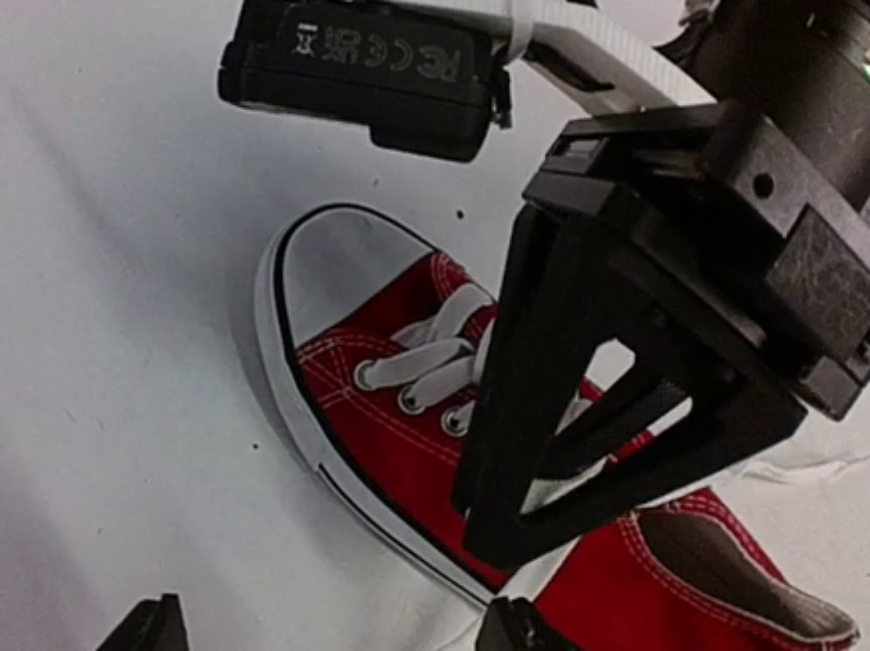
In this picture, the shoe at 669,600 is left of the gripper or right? Hmm, right.
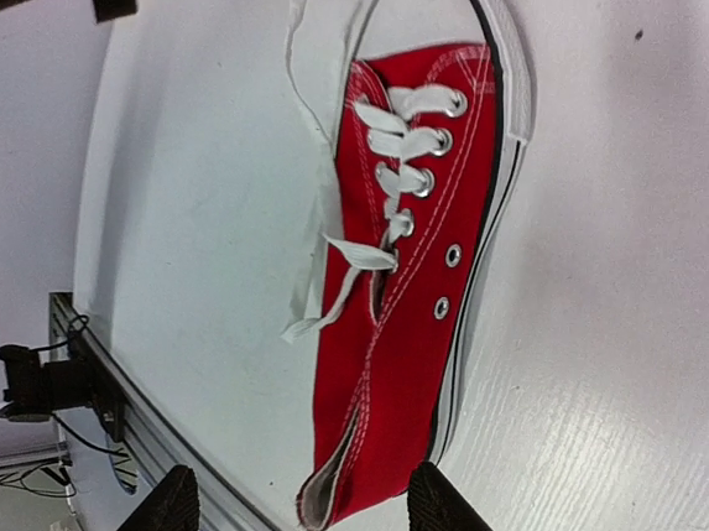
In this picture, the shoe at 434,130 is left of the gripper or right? Hmm, right.
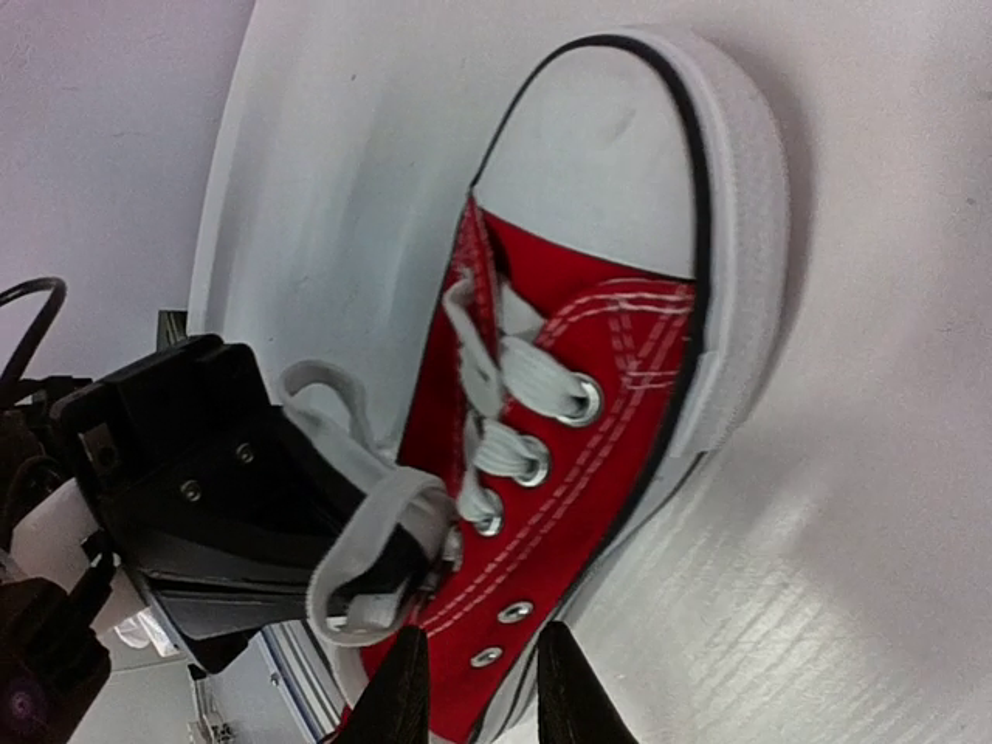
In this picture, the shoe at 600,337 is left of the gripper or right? Hmm, right.
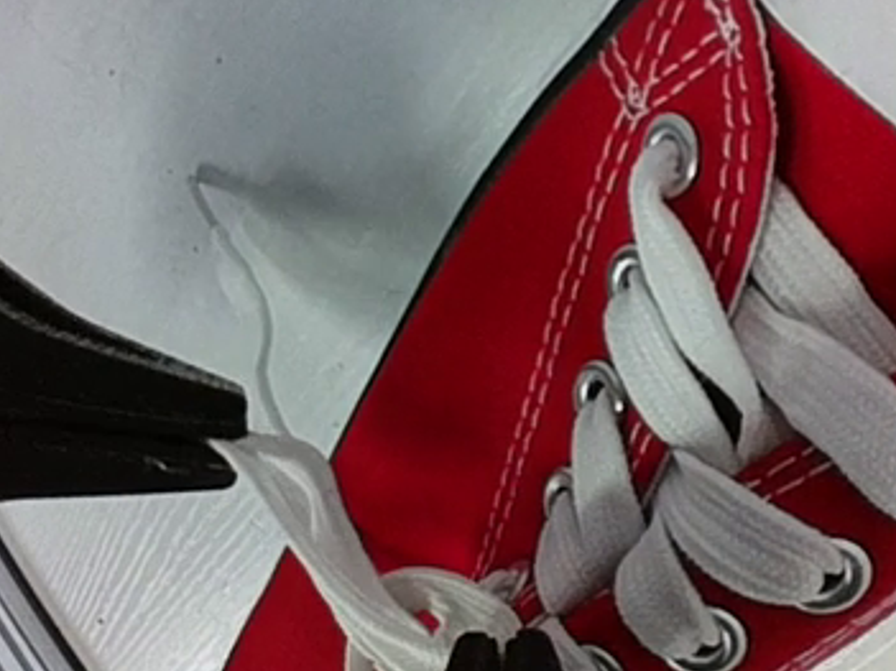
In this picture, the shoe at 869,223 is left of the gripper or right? Hmm, right.
